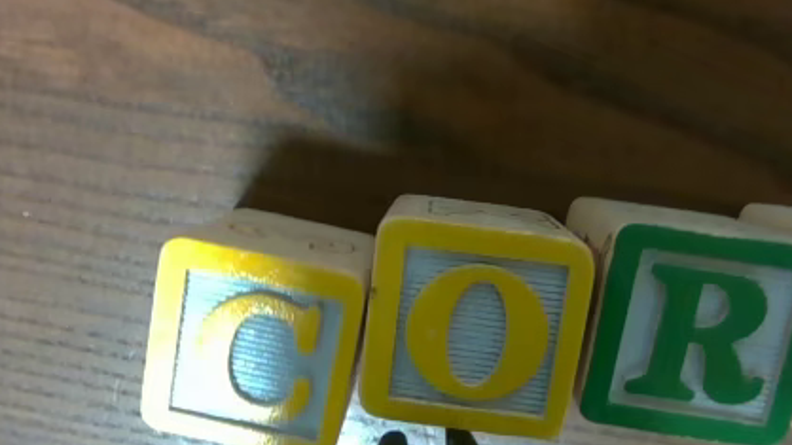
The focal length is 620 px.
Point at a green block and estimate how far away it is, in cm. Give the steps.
Pixel: (711, 309)
Endpoints: (688, 436), (727, 231)
Apparent size = √((727 - 688)² + (436 - 231)²) = 209 px
Physical size ≈ 2.9 cm
Depth = focal length × physical size / apparent size = 620 × 2.9 / 209 = 8.6 cm
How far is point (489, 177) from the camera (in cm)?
11.1
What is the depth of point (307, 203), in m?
0.11
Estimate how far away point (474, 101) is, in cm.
10.9
